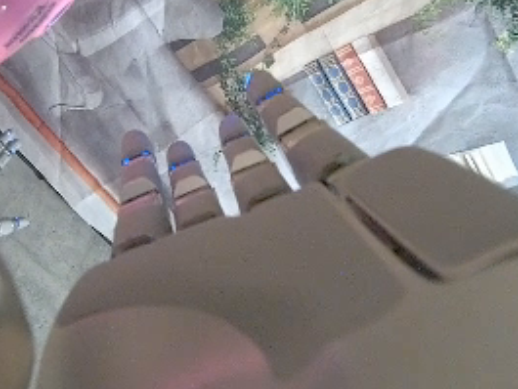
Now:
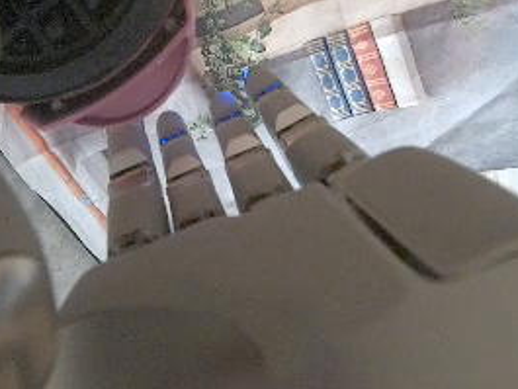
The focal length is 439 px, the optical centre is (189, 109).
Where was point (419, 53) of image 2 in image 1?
[395, 62]
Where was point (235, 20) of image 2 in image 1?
[244, 57]
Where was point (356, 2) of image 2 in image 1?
[338, 29]
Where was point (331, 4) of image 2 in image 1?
[318, 34]
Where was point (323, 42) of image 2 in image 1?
[317, 63]
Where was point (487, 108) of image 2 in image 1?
[460, 97]
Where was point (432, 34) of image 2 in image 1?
[402, 45]
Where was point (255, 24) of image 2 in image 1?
[260, 57]
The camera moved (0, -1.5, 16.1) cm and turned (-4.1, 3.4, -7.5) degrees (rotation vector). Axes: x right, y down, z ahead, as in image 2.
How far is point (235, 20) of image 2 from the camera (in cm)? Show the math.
Match in image 1: (244, 57)
Lens distortion: small, but non-square pixels can throw off triangulation
Estimated depth ≈ 67.0 cm
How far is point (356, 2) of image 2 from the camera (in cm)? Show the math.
Match in image 1: (338, 29)
Lens distortion: small, but non-square pixels can throw off triangulation
Estimated depth ≈ 60.8 cm
